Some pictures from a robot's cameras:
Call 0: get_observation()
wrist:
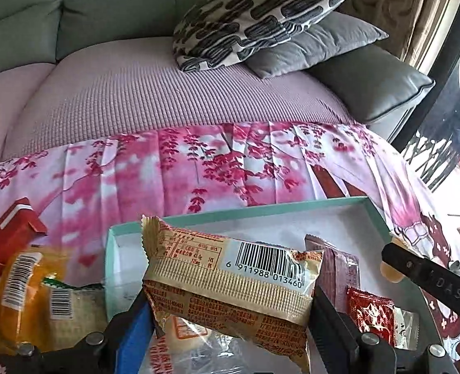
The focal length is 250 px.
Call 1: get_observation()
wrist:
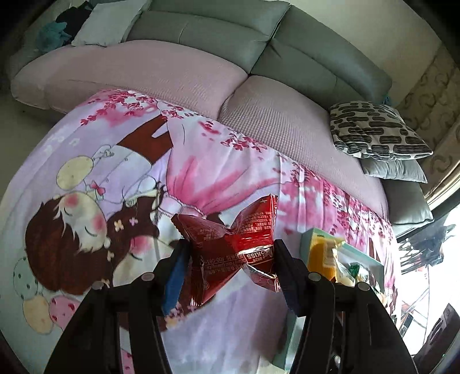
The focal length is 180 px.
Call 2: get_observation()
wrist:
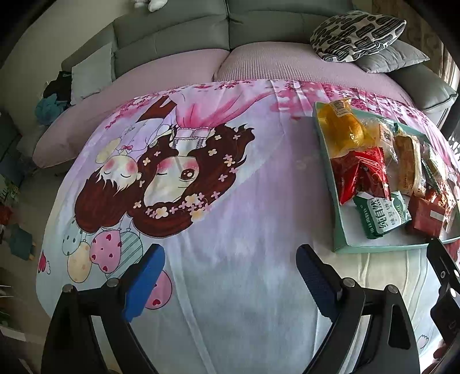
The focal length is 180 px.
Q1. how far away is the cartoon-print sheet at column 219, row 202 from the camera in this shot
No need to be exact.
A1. 20 centimetres

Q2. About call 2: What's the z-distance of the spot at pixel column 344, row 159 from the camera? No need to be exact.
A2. 16 centimetres

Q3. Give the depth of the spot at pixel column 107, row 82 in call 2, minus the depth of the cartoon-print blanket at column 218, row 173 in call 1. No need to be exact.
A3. 46 centimetres

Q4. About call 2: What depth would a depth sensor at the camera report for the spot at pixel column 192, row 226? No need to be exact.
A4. 19 centimetres

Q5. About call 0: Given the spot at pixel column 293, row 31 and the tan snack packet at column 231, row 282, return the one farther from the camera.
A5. The spot at pixel column 293, row 31

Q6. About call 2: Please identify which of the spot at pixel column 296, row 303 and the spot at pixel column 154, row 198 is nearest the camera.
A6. The spot at pixel column 296, row 303

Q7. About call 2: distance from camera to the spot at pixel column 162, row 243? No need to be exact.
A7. 18 centimetres

